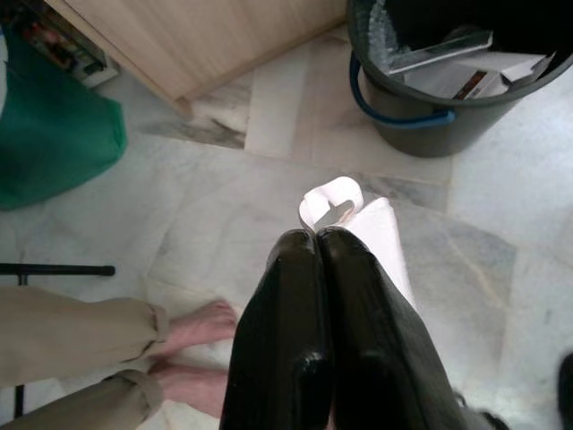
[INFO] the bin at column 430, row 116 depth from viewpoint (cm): 49.1
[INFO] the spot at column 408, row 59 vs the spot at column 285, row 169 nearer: spot at column 408, row 59
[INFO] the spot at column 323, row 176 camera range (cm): 77.1
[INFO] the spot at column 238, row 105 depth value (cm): 85.2
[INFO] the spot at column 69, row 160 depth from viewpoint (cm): 82.6
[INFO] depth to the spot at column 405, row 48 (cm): 68.8
